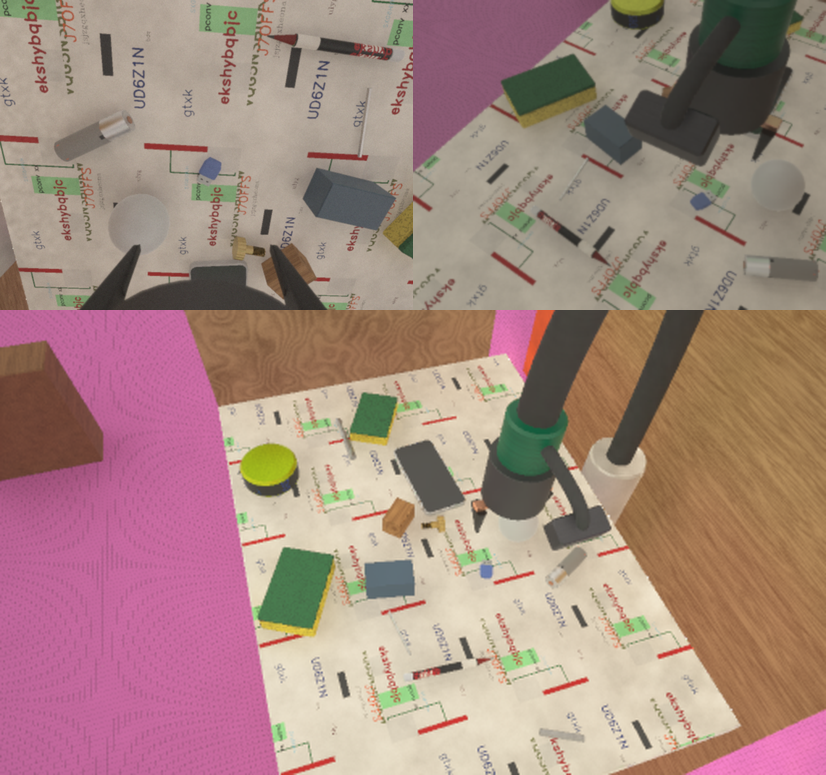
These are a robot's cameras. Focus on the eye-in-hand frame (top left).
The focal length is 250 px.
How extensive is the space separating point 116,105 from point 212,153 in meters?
0.101

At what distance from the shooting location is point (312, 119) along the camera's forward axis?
0.235 m

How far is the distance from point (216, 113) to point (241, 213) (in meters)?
0.112

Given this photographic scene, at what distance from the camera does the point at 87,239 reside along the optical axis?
280 millimetres

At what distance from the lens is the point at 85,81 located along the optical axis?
221mm

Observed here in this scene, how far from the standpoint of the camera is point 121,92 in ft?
0.736

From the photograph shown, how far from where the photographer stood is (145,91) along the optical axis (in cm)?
22.4

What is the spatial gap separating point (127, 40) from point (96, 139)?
88mm

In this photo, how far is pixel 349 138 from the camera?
24.2 cm

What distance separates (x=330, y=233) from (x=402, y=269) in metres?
0.113

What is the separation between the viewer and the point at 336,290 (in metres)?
0.313

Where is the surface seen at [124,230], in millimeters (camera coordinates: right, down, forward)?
(-69, 64, 212)

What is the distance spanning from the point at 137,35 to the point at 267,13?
10.8cm

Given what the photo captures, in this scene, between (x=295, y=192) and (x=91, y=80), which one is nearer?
(x=91, y=80)

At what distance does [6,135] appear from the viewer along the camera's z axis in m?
0.237

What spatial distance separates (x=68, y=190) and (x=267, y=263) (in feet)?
0.762

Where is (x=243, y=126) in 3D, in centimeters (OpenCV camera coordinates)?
(3.5, -2.7, 23.7)

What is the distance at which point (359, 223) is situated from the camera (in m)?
0.235

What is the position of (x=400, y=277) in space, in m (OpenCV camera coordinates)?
(0.240, 0.151, 0.307)
